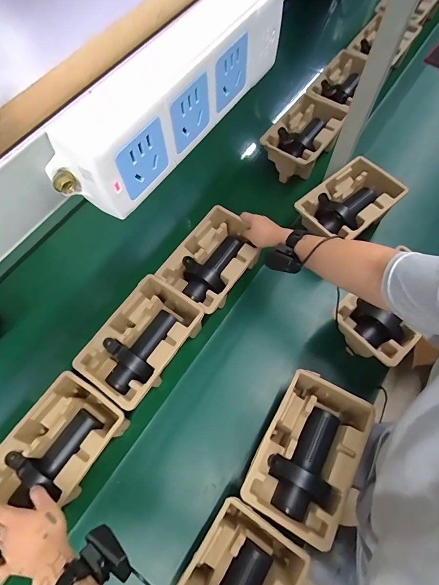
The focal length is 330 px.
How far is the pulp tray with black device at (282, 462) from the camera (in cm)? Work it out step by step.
Edge pixels: (355, 395), (286, 530)
Actual span ≈ 26.4 cm
Apparent span = sqrt((355 - 286)^2 + (530 - 395)^2) = 152 px
Distance from the camera = focal length * actual span / apparent span = 330 * 26.4 / 152 = 57.3 cm
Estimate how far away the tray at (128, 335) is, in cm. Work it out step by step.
Edge pixels: (183, 294), (100, 391)
Actual span ≈ 25.7 cm
Apparent span = sqrt((183 - 100)^2 + (391 - 294)^2) = 128 px
Distance from the camera = focal length * actual span / apparent span = 330 * 25.7 / 128 = 66.3 cm
